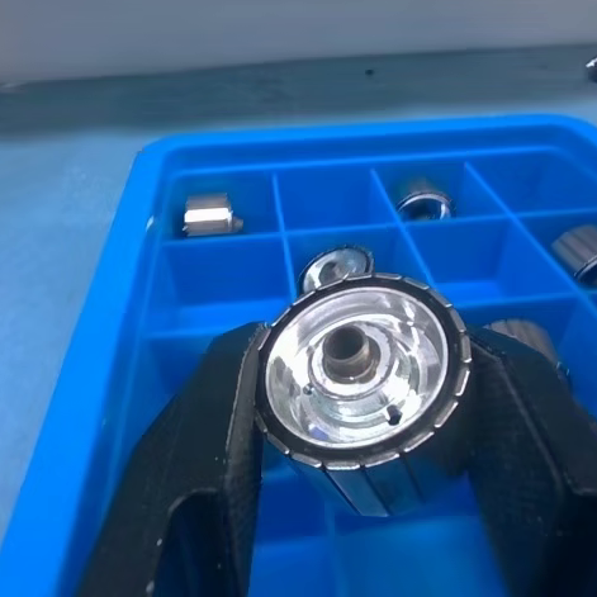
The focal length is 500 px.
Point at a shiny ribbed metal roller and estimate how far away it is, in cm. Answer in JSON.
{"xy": [364, 393], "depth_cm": 8.3}
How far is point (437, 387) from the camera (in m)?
0.080
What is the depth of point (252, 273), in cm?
22.0
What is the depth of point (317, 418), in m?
0.083
